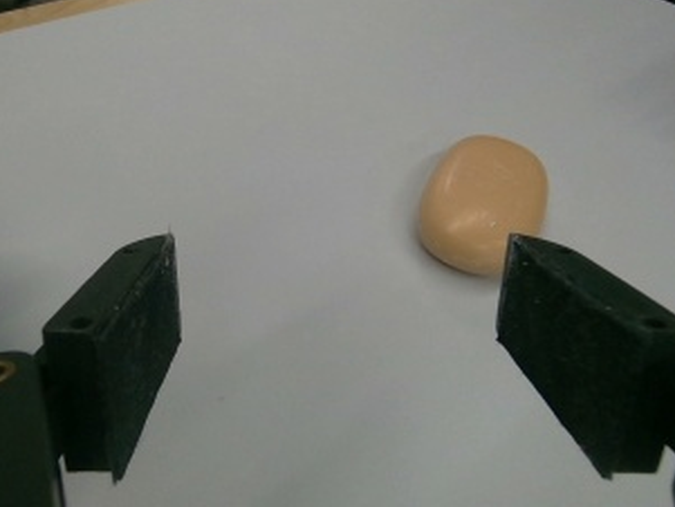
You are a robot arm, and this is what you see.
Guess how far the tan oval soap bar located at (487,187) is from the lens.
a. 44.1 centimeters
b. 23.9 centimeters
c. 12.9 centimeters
b. 23.9 centimeters
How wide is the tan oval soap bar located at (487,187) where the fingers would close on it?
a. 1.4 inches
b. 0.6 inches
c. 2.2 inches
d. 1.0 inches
c. 2.2 inches
